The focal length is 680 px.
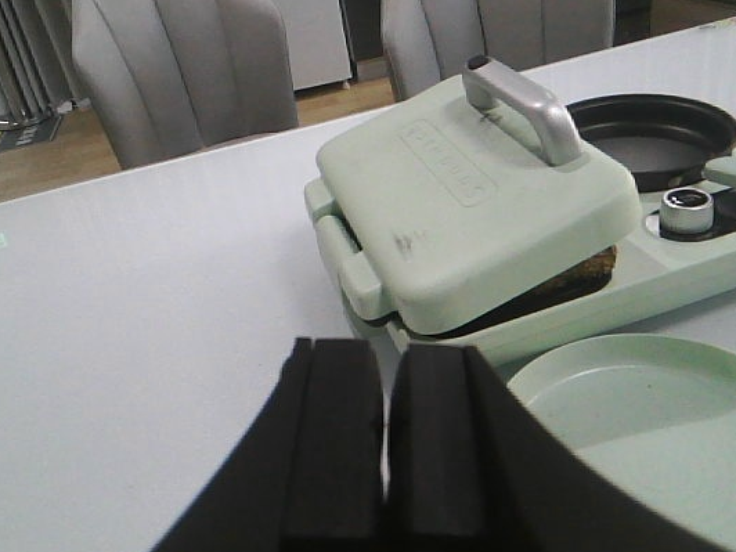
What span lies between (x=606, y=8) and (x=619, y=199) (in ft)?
3.497

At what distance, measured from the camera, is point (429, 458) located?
8.9 cm

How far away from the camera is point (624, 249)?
45.2cm

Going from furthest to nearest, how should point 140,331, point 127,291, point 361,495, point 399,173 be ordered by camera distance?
point 127,291 > point 140,331 > point 399,173 > point 361,495

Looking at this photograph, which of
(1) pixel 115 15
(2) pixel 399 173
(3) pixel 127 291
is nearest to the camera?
(2) pixel 399 173

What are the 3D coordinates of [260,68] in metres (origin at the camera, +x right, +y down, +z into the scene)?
(-0.263, -0.508, 1.647)

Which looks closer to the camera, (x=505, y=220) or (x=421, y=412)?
(x=421, y=412)

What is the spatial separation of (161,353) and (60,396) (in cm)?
7.5

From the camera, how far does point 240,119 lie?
1.738m

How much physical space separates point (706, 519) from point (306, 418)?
32.5 centimetres

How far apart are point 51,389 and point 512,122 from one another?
0.396 m

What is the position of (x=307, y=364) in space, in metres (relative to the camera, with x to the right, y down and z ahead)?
(-0.009, 0.014, 0.106)

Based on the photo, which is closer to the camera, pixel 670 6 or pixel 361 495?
pixel 361 495

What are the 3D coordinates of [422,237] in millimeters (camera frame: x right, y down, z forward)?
(35, -24, 426)

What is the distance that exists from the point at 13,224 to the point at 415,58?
0.804m

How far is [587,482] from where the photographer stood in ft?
0.249

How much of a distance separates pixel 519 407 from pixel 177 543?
47 mm

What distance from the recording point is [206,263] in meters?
0.650

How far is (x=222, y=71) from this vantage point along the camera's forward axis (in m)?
1.668

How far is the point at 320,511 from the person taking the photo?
0.253 feet

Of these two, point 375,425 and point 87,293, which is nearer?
point 375,425

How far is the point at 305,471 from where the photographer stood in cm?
8.3

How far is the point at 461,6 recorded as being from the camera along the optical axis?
136.3cm
